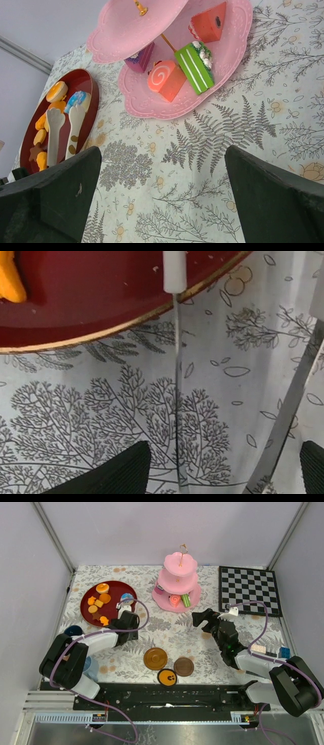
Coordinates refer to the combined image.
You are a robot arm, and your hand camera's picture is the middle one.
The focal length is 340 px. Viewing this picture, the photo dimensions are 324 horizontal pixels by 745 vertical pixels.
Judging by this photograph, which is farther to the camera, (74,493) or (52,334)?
(52,334)

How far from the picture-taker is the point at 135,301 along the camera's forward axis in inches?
5.99

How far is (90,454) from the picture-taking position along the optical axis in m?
0.171

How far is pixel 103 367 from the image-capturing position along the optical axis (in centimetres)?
16.5

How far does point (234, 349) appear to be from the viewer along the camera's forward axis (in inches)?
5.78

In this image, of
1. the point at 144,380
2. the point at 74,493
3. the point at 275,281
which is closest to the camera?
the point at 74,493

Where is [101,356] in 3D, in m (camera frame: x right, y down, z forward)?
(-0.026, -0.007, 0.164)

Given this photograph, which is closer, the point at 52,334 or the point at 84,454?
the point at 52,334

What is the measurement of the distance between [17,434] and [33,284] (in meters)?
0.071

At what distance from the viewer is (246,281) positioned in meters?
0.143

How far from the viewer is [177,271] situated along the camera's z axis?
0.360 ft

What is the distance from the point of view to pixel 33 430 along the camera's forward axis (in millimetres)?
178

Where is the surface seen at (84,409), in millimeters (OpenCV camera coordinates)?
(-35, 18, 169)

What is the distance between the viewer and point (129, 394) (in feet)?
0.532

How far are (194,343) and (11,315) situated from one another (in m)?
0.083

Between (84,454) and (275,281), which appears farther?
(84,454)

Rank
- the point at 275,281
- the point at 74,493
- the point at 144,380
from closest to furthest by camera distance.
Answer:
1. the point at 74,493
2. the point at 275,281
3. the point at 144,380

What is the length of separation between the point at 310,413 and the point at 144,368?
0.251 ft

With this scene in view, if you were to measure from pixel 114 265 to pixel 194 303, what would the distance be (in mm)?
37

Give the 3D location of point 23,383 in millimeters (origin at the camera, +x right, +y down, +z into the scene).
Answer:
(-64, 6, 177)

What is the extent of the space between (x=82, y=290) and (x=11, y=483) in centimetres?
10.2

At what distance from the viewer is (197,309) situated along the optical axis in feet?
0.492

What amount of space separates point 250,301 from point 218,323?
1.6 centimetres
